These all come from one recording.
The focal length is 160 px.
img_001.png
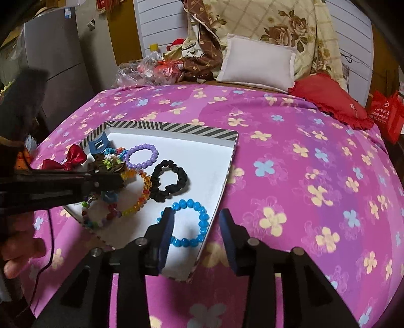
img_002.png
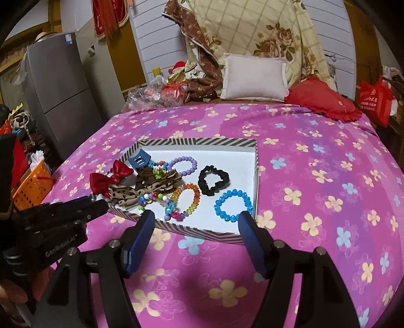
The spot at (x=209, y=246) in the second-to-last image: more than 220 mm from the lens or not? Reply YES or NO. NO
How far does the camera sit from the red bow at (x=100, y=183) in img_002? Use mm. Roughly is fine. Maybe 273 mm.
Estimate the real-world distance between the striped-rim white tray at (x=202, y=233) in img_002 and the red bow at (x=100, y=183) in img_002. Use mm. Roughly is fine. The distance is about 224 mm.
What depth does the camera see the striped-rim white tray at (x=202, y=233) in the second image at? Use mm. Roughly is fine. It's roughly 197 mm from the lens.
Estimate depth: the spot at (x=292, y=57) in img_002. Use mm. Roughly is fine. Somewhere near 622 mm.
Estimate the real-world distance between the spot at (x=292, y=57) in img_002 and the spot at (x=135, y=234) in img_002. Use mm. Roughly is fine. About 1141 mm apart.
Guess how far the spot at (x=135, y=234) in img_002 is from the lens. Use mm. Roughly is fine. The camera is 85 mm from the spot at (x=135, y=234) in img_002.
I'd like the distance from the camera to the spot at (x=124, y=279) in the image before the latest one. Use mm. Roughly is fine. Depth: 50 mm.
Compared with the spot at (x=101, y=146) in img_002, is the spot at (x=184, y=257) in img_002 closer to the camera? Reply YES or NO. YES
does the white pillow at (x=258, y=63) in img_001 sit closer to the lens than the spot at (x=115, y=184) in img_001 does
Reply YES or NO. NO
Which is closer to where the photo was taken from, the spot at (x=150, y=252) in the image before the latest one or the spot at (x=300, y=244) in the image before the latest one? The spot at (x=150, y=252) in the image before the latest one, I think.
